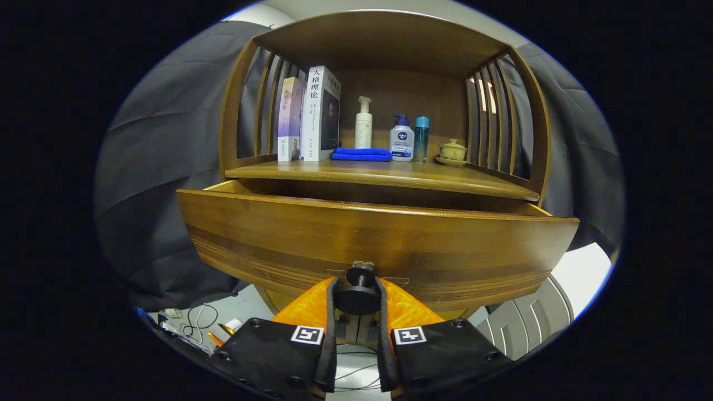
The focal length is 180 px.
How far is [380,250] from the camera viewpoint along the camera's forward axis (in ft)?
0.440

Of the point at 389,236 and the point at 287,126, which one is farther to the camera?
the point at 287,126

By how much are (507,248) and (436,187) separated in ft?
0.420

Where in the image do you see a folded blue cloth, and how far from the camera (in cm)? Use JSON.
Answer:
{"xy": [361, 152], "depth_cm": 38.6}

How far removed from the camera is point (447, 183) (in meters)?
0.217

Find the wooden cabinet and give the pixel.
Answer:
[384, 39]

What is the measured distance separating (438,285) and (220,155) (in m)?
0.380

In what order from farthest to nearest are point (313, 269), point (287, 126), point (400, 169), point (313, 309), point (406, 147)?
point (406, 147)
point (287, 126)
point (400, 169)
point (313, 269)
point (313, 309)

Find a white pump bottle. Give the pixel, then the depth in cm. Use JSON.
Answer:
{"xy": [364, 123], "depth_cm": 41.2}

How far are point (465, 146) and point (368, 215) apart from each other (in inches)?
20.82

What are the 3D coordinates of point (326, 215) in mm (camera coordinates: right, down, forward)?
(-25, 6, 130)

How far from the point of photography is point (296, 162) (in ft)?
1.141

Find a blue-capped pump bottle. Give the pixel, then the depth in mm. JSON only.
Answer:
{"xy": [401, 139], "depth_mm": 405}

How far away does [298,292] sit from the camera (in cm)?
16.3

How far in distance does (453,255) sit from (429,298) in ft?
0.196

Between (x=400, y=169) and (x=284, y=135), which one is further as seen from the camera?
(x=284, y=135)

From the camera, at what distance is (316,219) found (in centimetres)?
13.3

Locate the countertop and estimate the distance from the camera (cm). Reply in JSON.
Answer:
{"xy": [390, 174], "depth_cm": 24.2}

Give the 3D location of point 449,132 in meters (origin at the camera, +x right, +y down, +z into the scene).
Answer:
(0.274, -0.270, 0.475)

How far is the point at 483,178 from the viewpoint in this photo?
27.3cm

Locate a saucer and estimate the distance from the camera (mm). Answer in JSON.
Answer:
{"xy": [451, 162], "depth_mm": 413}

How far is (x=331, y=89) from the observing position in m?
0.356

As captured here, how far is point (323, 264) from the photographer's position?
0.482 feet
